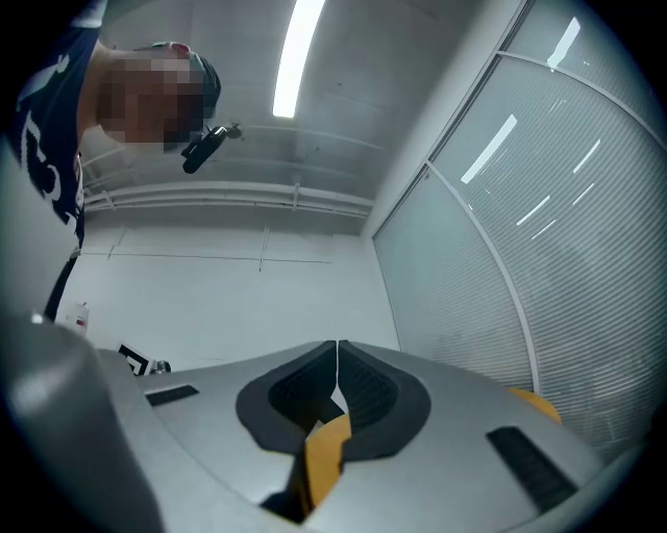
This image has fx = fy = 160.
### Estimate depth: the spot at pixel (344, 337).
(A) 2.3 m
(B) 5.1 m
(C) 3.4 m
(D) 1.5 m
D

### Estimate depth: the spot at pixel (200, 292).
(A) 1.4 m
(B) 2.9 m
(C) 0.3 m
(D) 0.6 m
A

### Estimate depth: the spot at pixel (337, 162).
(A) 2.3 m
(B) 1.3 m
A

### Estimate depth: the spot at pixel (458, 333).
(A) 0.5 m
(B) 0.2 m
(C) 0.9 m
C

